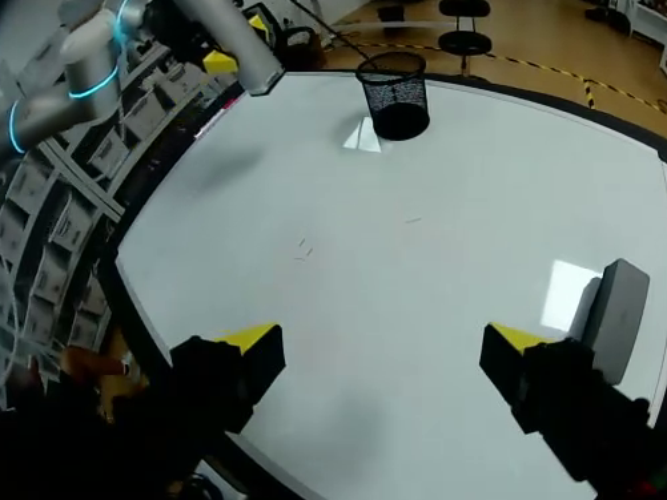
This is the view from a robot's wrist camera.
**Question:** How far away does point (453, 133) sit from the point where this was shot, in cm? Answer in JSON.
**Answer:** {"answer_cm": 32.4}

**Question:** How far is point (368, 85) beyond point (269, 446) as seen from the camera, in cm? Answer in JSON.
**Answer:** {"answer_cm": 6.5}

**Question:** Is the distance from the camera to point (478, 48) greater than the distance to point (273, 115)? Answer in JSON.
**Answer:** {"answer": true}

**Question:** Tell me: point (244, 28) or point (191, 103), which is nearer the camera? Answer in JSON.
**Answer:** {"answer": "point (244, 28)"}

**Question:** Quick check: how far is point (478, 48) from point (244, 28), in cm? Answer in JSON.
**Answer:** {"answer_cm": 150.7}

